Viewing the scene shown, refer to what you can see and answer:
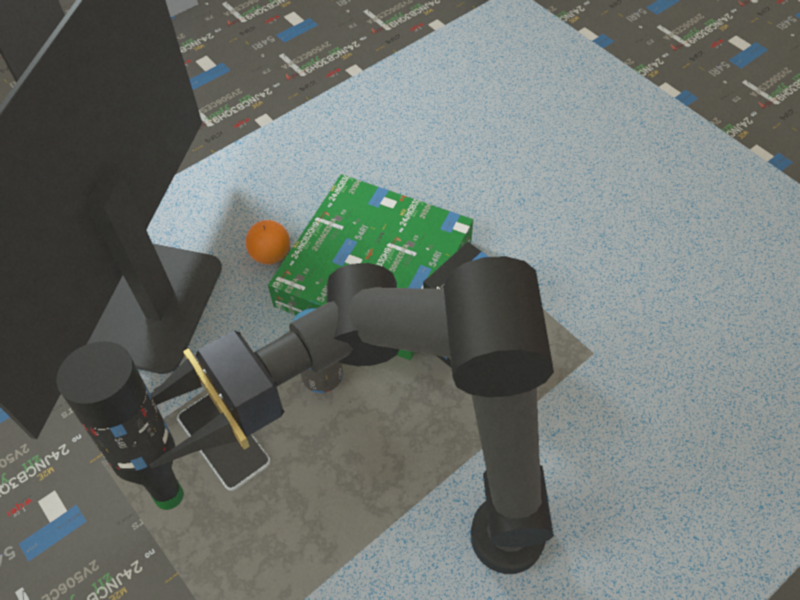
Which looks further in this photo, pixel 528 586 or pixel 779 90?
pixel 779 90

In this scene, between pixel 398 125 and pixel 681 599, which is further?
pixel 398 125

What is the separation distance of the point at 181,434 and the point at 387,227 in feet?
1.433

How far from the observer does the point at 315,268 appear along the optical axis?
1.214 meters

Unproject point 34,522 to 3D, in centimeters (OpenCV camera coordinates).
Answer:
(-81.0, 49.3, 177.7)

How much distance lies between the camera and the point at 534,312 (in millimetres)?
573

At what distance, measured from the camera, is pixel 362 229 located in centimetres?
125.4

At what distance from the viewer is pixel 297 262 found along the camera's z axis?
1.221m

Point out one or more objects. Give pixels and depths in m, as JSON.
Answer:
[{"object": "bottle", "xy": [121, 417], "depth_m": 0.655}]

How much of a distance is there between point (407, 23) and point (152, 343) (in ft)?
5.993

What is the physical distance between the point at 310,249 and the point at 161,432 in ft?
1.836

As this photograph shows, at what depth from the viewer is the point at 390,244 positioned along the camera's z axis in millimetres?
1237

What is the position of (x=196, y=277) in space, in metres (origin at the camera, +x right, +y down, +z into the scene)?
(-0.323, -0.036, 1.272)

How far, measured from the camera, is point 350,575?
1.026 m

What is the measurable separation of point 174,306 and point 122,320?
80 mm

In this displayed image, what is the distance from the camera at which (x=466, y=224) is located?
1256 millimetres

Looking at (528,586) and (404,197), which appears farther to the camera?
(404,197)

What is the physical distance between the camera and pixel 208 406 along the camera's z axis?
115.0 cm
